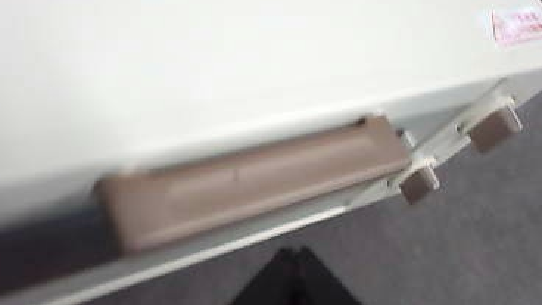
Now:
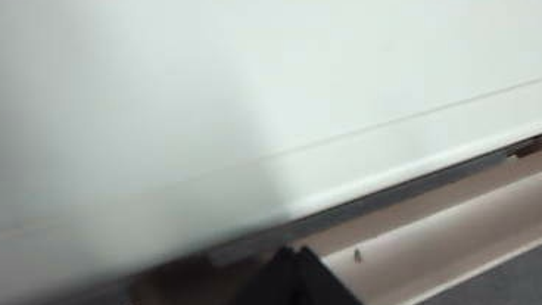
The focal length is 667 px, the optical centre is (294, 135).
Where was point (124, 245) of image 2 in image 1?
[87, 150]
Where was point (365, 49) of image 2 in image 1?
[237, 55]
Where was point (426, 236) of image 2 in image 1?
[280, 170]
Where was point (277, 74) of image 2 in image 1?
[180, 66]
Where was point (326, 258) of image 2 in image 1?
[213, 177]
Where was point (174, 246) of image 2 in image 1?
[116, 154]
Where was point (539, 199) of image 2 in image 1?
[360, 154]
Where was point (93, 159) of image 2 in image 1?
[69, 105]
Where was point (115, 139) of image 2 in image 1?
[82, 95]
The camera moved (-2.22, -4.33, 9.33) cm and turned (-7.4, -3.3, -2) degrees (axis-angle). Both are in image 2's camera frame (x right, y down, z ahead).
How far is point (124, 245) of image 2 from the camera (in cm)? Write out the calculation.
In image 1: (87, 150)
Lens distortion: small
Corrected for the turn = (87, 150) rotated by (7.4, 3.3, 2) degrees = (128, 58)
Shift in y = 58 - 245 = -187 px
Pixels from centre = 58 - 135 = -77 px
Depth = (focal length * move down - pixels from centre * move ahead) / shift = (667 * (-4.33) - (-77) * 9.33) / (-187) = (-2888.11 - (-718.41)) / (-187) = -2169.7 / (-187) = 11.6 cm
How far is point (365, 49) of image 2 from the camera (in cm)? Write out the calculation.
In image 1: (237, 55)
Lens distortion: small
Corrected for the turn = (237, 55) rotated by (7.4, 3.3, 2) degrees = (279, -35)
Shift in x = 279 - 365 = -86 px
Pixels from centre = 279 - 294 = -15 px
Depth = (focal length * move right - pixels from centre * move ahead) / shift = (667 * (-2.22) - (-15) * 9.33) / (-86) = (-1480.74 - (-139.95)) / (-86) = -1340.79 / (-86) = 15.6 cm
